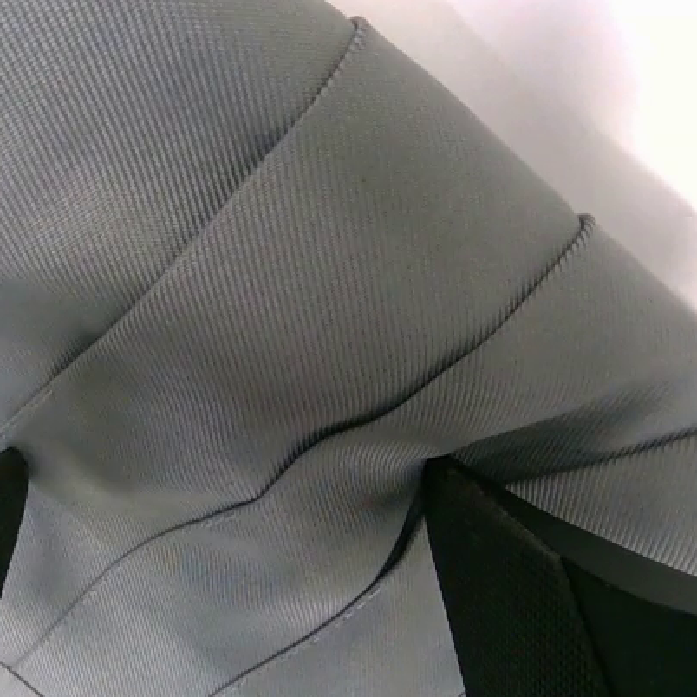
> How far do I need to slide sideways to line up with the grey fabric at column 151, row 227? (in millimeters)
11 millimeters to the left, approximately.
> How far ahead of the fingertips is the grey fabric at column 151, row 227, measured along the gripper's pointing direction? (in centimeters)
It's 1.3 centimeters.
